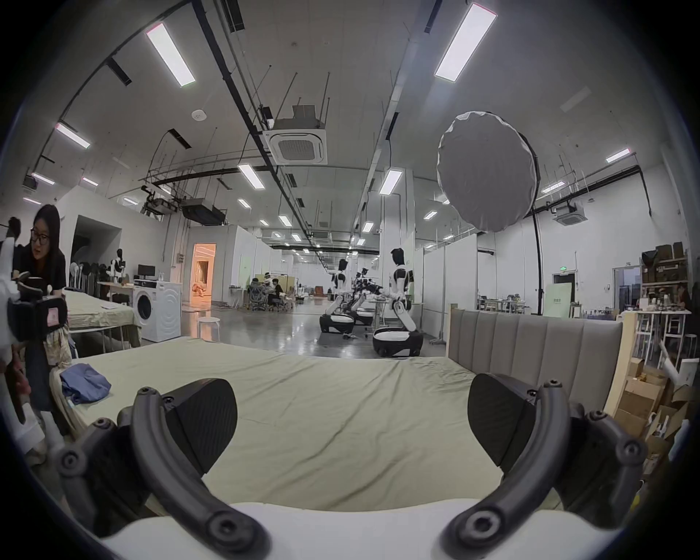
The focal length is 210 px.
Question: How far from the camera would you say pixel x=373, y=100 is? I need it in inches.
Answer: Around 147.3 inches.

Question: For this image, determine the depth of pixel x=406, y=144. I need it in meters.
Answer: Around 5.313 meters.

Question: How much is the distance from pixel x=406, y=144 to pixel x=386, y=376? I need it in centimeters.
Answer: Around 652.3 centimeters.

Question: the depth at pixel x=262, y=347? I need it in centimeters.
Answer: Around 295.5 centimeters.

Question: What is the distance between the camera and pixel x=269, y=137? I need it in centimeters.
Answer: Around 274.3 centimeters.

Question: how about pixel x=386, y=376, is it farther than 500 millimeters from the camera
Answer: Yes.

